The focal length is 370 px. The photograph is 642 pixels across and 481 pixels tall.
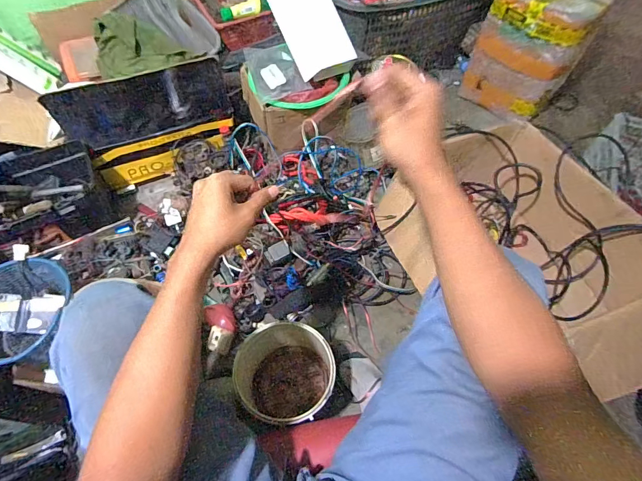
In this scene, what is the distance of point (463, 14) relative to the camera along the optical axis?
1281 mm

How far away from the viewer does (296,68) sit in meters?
1.020

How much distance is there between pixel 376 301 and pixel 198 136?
0.692 m

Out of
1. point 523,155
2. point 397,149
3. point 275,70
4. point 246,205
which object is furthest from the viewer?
point 275,70

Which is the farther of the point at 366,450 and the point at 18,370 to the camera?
the point at 18,370

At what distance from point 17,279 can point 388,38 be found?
113.1 centimetres

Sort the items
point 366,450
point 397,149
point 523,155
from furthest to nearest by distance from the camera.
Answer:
point 523,155 > point 366,450 > point 397,149

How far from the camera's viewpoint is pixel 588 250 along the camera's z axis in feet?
2.804

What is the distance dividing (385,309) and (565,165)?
19.82 inches

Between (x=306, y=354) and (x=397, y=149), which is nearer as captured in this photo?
(x=397, y=149)

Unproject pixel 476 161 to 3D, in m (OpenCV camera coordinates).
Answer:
(0.382, -0.191, 0.954)

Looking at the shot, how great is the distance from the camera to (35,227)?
882 mm

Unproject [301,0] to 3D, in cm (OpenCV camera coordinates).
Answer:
(-5.4, -61.9, 100.8)

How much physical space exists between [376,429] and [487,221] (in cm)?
64.5

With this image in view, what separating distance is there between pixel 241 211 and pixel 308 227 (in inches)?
19.18

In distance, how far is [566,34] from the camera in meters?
0.977

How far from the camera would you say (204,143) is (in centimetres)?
109.3

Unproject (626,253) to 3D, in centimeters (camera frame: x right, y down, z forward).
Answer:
(62.0, 3.0, 79.0)

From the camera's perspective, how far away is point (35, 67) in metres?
0.984

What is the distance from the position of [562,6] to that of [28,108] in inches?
52.91

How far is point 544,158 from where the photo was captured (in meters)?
0.887

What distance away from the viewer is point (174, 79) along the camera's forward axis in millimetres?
983

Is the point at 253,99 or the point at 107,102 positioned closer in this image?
the point at 107,102
